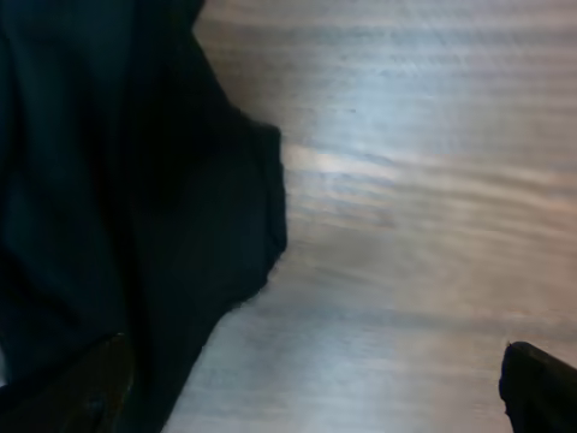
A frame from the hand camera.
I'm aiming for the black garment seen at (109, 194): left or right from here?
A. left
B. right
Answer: A
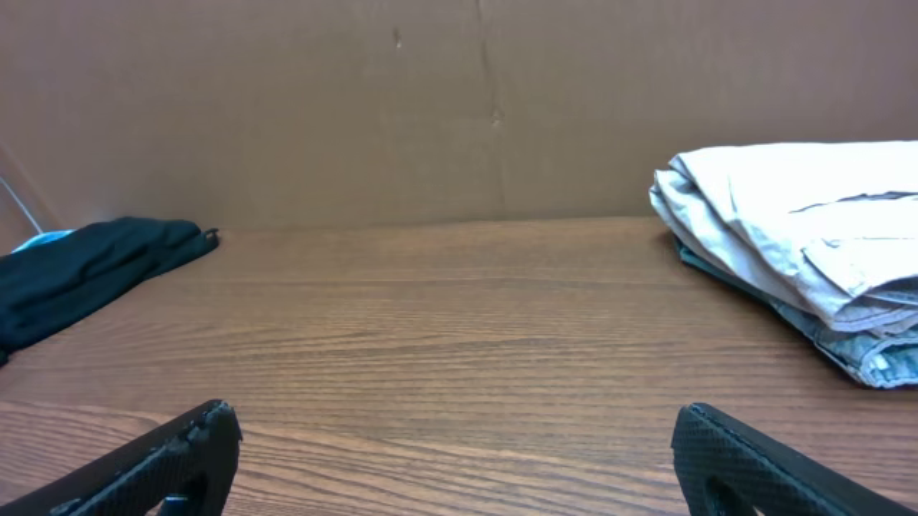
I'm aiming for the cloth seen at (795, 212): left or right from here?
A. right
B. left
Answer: A
